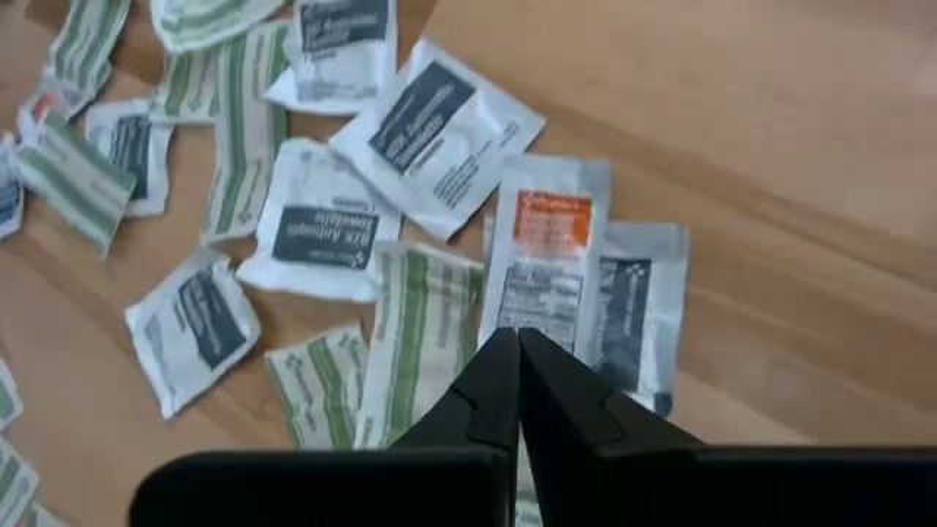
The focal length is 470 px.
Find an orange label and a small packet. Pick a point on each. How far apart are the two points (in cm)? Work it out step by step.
Orange label: pixel (554, 214), depth ≈ 13.3 cm
Small packet: pixel (327, 217), depth ≈ 15.9 cm
Offset in the image plane ≈ 7.2 cm
Depth offset = 15.9 − 13.3 = 2.6 cm
Distance = √(offset in the image plane² + depth offset²) = √(7.2² + 2.6²) = 7.7 cm
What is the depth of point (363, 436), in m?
0.143
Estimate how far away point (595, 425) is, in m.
0.062
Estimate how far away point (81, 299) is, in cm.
19.7
